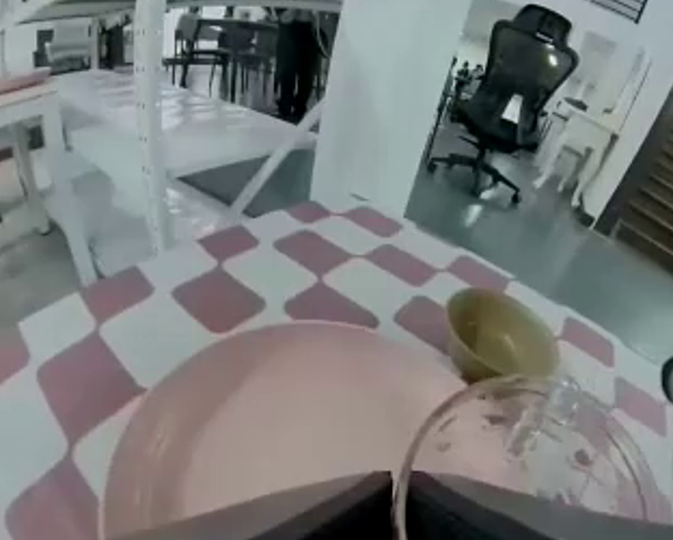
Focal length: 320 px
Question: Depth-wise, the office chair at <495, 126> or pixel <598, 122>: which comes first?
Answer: office chair at <495, 126>

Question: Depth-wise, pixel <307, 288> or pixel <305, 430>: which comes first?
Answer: pixel <305, 430>

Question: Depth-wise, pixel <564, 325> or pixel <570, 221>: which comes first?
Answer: pixel <564, 325>

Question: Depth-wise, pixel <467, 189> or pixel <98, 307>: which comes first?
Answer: pixel <98, 307>

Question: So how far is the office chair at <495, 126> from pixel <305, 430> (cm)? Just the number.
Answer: 197.4

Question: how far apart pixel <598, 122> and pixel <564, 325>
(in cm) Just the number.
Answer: 278.4

